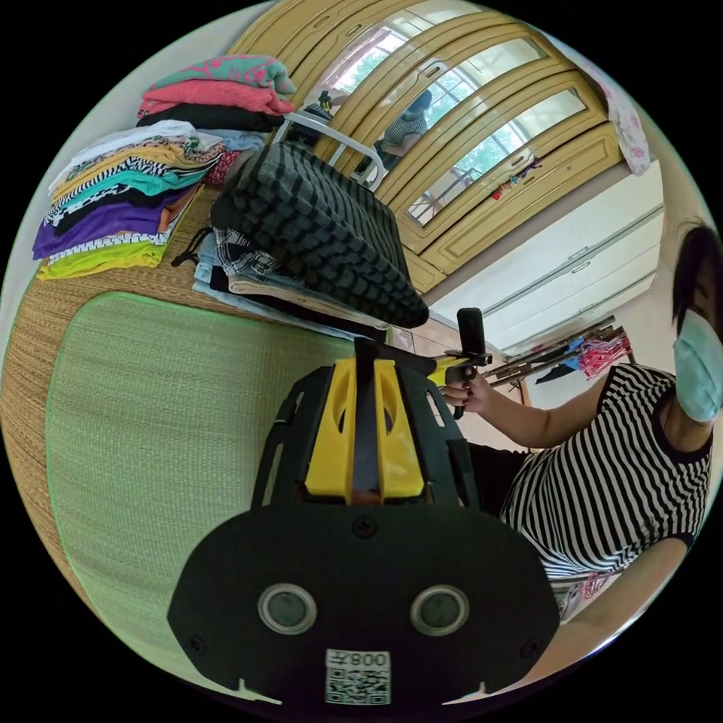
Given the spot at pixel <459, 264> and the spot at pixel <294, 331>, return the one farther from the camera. The spot at pixel <459, 264>
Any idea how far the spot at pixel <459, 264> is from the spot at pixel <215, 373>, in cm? About 180.3cm
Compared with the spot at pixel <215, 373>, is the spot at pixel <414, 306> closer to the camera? No
